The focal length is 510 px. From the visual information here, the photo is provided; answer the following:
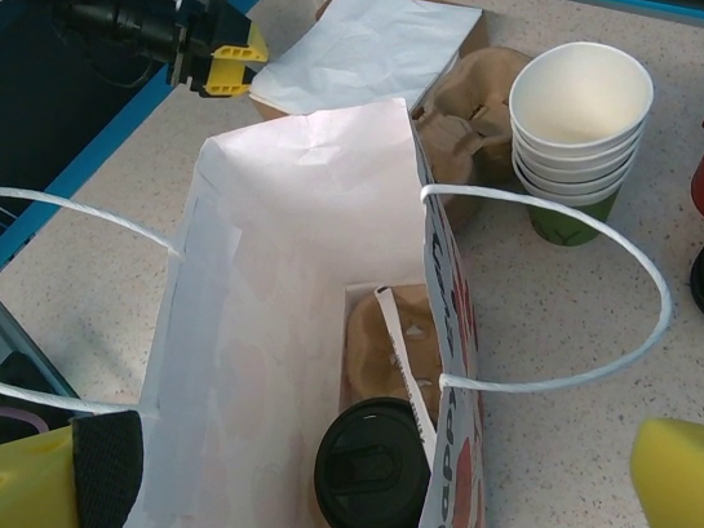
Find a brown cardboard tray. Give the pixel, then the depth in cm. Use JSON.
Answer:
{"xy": [370, 329], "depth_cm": 44.1}

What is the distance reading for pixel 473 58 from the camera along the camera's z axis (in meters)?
0.478

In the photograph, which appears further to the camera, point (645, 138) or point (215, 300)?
point (645, 138)

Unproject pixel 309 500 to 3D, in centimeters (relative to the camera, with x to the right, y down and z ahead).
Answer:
(-2.9, 16.0, 34.4)

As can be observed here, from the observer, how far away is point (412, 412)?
316 mm

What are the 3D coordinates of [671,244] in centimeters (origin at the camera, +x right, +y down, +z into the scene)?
(27.9, -1.7, 42.8)

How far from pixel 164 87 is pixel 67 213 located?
0.785ft

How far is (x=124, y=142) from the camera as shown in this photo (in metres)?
0.738

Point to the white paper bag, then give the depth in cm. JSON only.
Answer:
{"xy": [280, 238], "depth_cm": 34.7}

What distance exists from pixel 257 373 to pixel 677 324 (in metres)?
0.334

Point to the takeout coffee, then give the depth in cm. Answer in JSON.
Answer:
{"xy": [371, 471], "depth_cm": 30.4}

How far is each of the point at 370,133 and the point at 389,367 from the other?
0.759ft

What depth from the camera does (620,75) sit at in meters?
0.323

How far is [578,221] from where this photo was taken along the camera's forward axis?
0.396 metres

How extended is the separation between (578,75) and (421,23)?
0.276m

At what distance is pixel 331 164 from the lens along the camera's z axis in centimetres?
28.7

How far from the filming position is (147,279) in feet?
1.977

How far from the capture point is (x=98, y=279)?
62.8cm

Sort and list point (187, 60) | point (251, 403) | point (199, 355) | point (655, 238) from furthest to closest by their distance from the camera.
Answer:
point (187, 60) > point (655, 238) > point (251, 403) > point (199, 355)

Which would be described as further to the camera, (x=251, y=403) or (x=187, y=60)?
(x=187, y=60)
